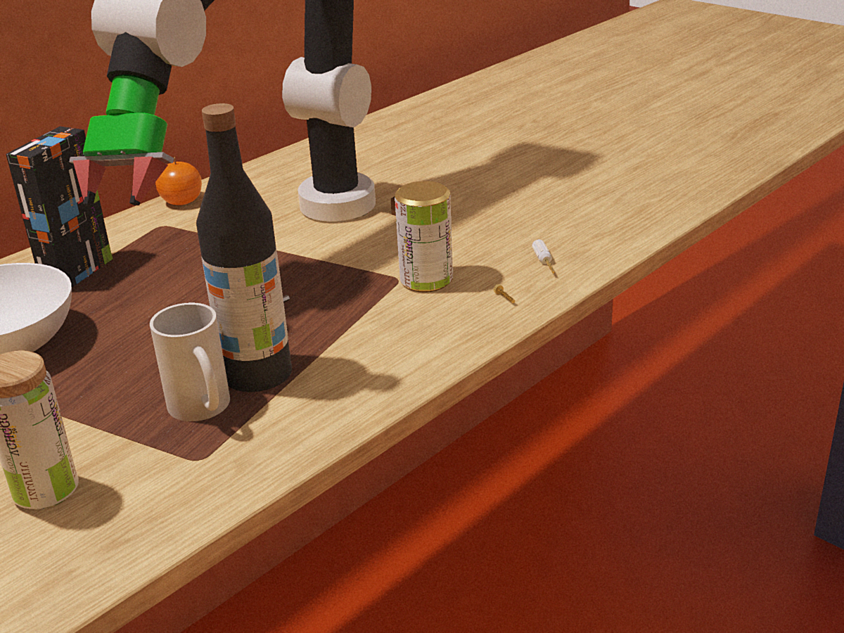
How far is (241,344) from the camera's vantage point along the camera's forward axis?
109.5 centimetres

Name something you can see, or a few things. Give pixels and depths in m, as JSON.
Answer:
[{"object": "mug", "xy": [190, 361], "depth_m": 1.049}, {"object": "bolt", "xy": [500, 290], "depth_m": 1.274}]

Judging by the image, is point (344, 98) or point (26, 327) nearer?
point (26, 327)

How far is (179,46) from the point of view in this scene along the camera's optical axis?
1.136 meters

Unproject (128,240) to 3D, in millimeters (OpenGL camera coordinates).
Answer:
(-403, 104, -1453)

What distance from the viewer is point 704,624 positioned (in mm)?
2047

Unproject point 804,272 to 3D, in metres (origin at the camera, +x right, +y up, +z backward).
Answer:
(1.160, 0.133, -3.209)

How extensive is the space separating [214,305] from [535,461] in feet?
5.022

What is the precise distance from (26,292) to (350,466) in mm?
502

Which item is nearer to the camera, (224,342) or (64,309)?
(224,342)

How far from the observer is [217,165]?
1017 mm

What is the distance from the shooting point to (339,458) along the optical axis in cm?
102.6

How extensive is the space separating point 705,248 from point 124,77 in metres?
2.563

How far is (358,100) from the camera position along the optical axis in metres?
1.418

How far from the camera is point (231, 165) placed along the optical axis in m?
1.018

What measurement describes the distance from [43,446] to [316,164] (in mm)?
639

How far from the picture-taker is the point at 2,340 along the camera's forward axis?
1.136 m

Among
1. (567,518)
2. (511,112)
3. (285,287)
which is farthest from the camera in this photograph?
(567,518)
